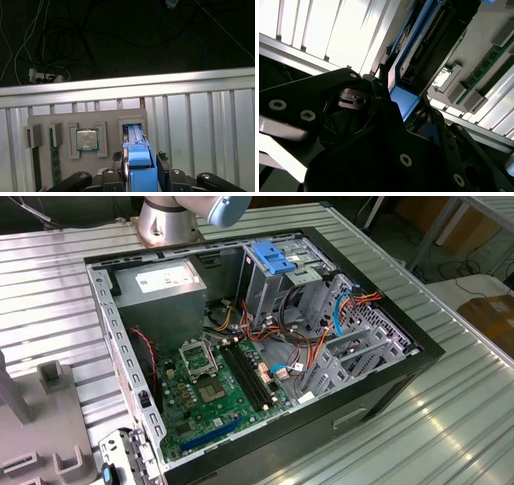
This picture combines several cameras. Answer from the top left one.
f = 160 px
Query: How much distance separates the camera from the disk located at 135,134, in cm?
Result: about 18.9 centimetres
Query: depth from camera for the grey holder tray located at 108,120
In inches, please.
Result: about 10.5 inches
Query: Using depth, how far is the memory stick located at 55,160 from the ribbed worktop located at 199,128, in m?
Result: about 0.248 metres
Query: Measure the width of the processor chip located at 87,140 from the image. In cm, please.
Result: about 3.6 centimetres
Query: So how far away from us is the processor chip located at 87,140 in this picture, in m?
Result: about 0.256 metres
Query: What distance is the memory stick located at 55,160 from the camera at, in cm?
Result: about 25.1 centimetres
